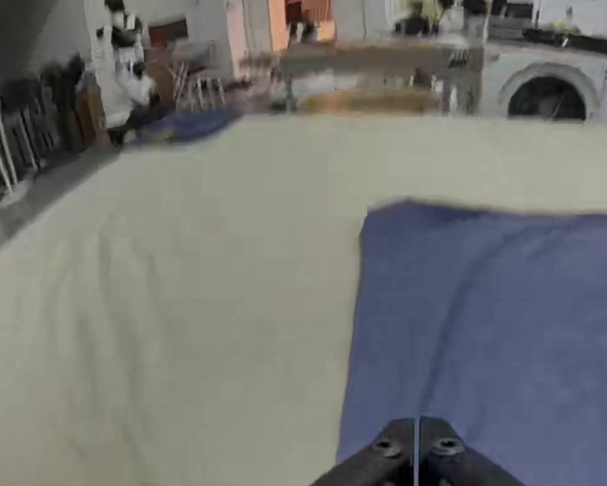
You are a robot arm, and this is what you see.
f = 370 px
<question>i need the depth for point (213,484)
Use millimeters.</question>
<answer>Depth: 217mm.</answer>
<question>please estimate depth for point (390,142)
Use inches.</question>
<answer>Maybe 28.7in.</answer>
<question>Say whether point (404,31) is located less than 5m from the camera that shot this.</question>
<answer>Yes</answer>
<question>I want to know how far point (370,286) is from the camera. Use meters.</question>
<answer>Somewhere near 0.354m.</answer>
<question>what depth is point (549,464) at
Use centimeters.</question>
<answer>The depth is 17.1cm.</answer>
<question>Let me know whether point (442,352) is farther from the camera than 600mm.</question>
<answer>No</answer>
